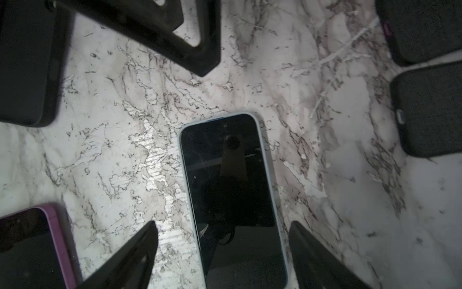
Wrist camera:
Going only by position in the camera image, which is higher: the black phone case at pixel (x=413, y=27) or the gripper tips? The black phone case at pixel (x=413, y=27) is higher in the camera image.
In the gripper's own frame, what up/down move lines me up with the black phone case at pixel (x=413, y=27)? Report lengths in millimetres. The up/down offset of the black phone case at pixel (x=413, y=27) from the tool axis, in the gripper's own frame, is 106 mm up.
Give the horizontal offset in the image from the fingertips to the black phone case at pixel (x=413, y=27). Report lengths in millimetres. The left/right displacement of the black phone case at pixel (x=413, y=27) relative to the tool tip is 170 mm right.
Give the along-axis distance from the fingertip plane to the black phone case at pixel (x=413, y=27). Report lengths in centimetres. For the fingertips to be even with the black phone case at pixel (x=413, y=27), the arm must advance 10.6 cm.
